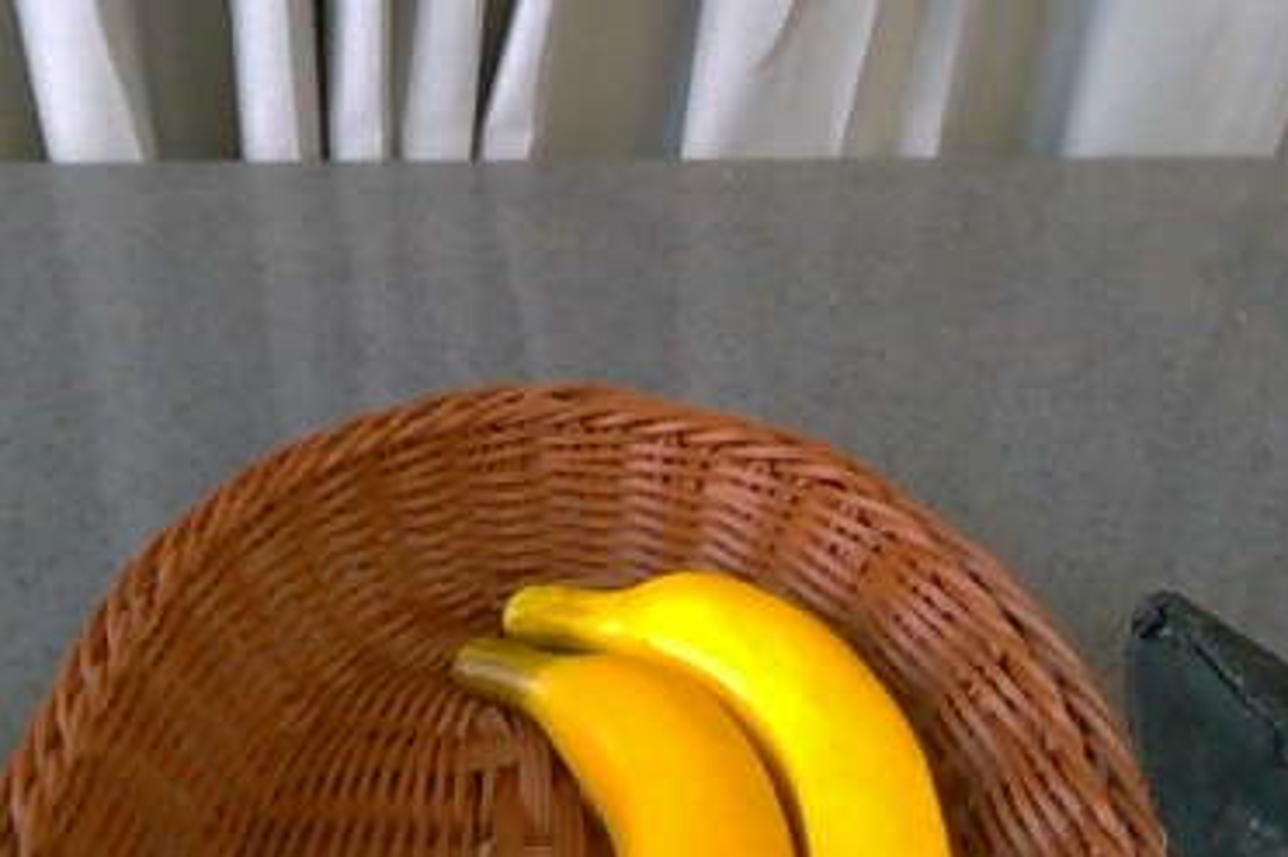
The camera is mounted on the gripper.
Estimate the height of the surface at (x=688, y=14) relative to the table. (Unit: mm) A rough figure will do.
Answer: 69 mm.
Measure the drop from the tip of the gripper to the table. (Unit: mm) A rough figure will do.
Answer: 235 mm.
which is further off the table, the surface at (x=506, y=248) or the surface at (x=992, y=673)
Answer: The surface at (x=992, y=673).
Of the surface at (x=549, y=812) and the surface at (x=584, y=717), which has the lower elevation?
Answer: The surface at (x=549, y=812).
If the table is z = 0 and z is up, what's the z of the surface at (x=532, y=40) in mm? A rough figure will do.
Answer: 68 mm.
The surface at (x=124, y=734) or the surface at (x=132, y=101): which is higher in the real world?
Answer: The surface at (x=124, y=734).
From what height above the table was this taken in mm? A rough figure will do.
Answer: 309 mm.
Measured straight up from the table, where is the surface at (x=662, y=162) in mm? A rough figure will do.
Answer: 0 mm.
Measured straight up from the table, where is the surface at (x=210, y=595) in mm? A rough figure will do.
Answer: 54 mm.
